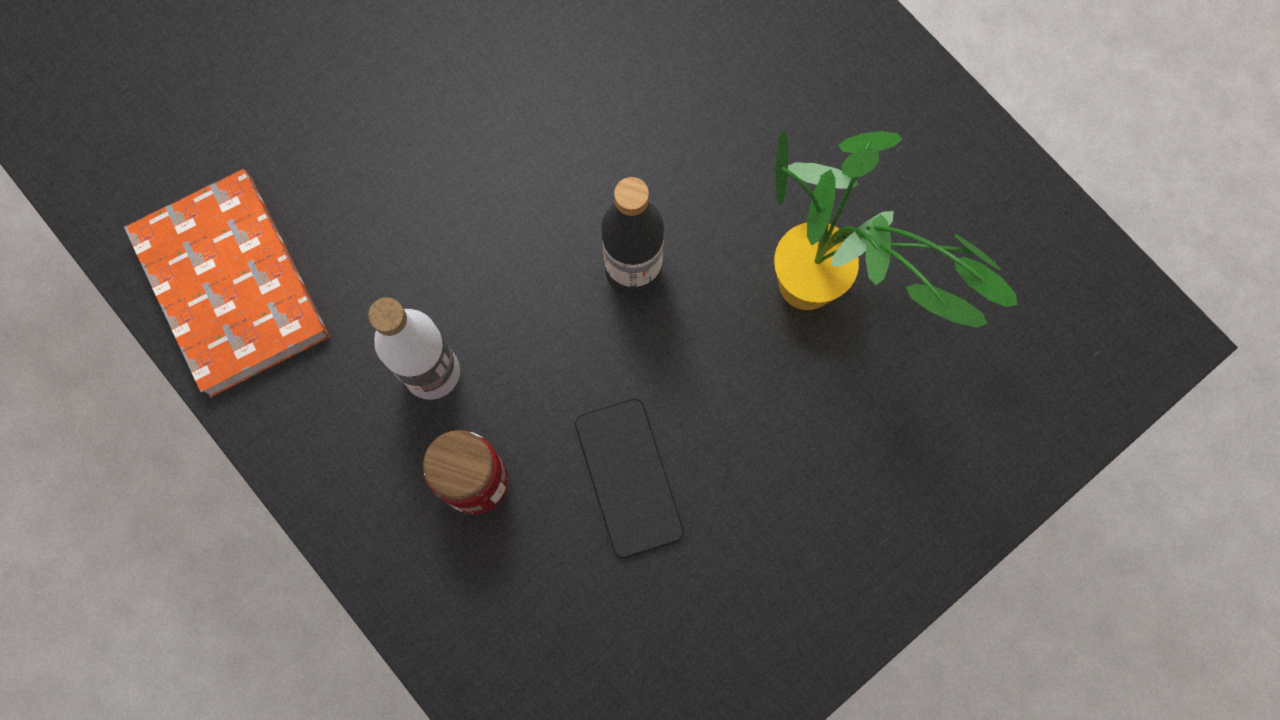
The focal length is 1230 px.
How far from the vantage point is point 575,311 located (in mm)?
1299

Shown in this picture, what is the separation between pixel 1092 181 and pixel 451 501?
57.19 inches

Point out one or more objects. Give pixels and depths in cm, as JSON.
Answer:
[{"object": "bottle", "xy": [413, 349], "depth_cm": 112.0}, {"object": "jar", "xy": [465, 472], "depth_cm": 113.6}]

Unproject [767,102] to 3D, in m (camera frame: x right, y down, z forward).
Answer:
(0.140, -0.283, 1.351)

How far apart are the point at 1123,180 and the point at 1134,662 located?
32.15 inches

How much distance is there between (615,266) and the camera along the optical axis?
3.980ft

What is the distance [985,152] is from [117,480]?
58.35 inches

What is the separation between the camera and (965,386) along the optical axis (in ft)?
4.20

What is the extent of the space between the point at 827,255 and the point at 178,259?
2.196 feet

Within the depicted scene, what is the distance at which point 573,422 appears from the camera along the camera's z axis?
1.27 m

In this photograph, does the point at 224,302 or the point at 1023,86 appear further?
the point at 1023,86

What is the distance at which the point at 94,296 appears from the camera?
2102mm

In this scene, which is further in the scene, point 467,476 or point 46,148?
point 46,148

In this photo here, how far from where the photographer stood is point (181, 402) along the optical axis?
6.761 ft

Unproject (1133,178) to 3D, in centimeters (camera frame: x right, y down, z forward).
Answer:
(85.9, -31.6, 214.3)

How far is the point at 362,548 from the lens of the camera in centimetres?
124.5

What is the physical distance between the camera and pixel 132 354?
208.0 centimetres

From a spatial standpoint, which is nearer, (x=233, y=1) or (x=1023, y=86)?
(x=233, y=1)
